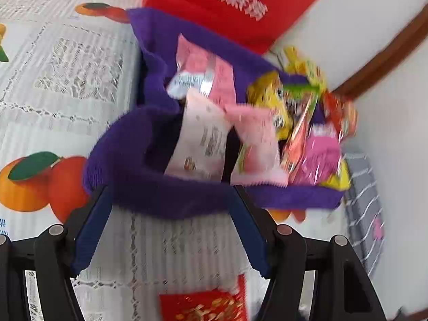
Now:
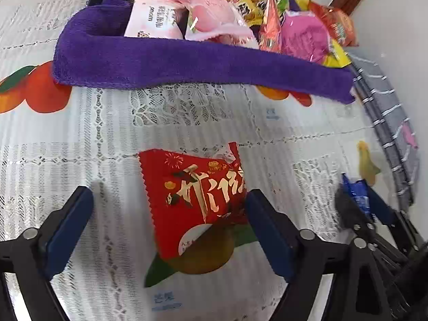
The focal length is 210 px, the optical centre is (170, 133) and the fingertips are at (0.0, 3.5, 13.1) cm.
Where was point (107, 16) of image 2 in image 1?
[154, 124]
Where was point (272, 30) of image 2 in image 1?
[296, 150]
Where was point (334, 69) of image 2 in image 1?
[334, 189]
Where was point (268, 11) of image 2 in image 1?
[299, 127]
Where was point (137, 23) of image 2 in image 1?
[186, 145]
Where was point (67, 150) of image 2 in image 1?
[102, 274]
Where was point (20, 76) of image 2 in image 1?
[40, 165]
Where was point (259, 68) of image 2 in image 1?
[278, 201]
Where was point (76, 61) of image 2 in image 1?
[117, 187]
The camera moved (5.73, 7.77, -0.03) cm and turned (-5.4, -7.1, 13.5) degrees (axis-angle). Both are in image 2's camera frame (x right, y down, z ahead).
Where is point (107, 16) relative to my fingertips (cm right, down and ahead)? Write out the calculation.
Same point in image 1: (154, 124)
Lens distortion: too large to triangulate
Depth by eye ≈ 15.0 cm
Right of the camera ≈ -5.3 cm
Down from the camera ≈ -9.8 cm
From the fingertips = (right, down, depth) − fingertips = (-5.3, -9.8, 15.0) − (0.0, 3.5, 13.1) = (-5.3, -13.3, 1.9) cm
Would the fingertips close on that exact spot? no
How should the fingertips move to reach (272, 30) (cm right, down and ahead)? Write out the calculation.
Same point in image 1: (296, 150)
Lens distortion: too large to triangulate
Depth by eye ≈ 19.4 cm
Right of the camera ≈ 11.5 cm
Down from the camera ≈ -11.5 cm
From the fingertips = (right, down, depth) − fingertips = (11.5, -11.5, 19.4) − (0.0, 3.5, 13.1) = (11.5, -15.0, 6.3) cm
Would the fingertips close on that exact spot? no
